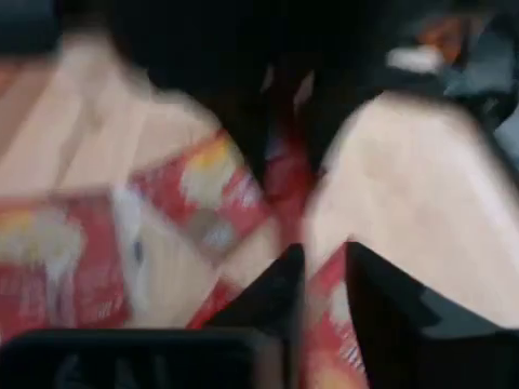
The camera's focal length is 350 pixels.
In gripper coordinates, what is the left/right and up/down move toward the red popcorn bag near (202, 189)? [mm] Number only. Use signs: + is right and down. [-82, 40]
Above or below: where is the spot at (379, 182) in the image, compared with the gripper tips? above
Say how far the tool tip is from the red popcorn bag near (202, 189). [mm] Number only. 197
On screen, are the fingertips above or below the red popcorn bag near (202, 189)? below
